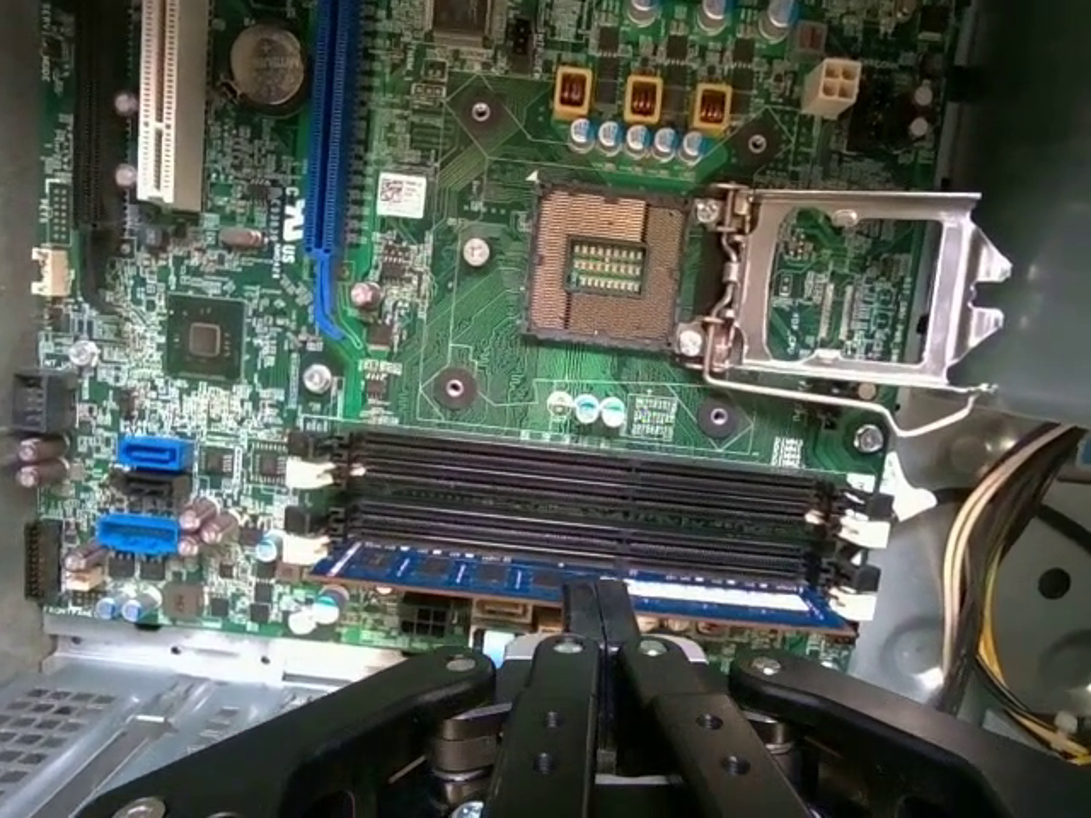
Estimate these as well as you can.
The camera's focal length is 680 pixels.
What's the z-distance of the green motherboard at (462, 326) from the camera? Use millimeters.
The camera is 189 mm from the green motherboard at (462, 326).
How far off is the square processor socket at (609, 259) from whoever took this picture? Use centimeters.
18.5 cm from the camera.
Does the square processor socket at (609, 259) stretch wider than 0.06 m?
no
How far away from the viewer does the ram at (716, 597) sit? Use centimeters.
17.9 cm, roughly.
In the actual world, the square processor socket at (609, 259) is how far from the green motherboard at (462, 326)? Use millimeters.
About 45 mm.
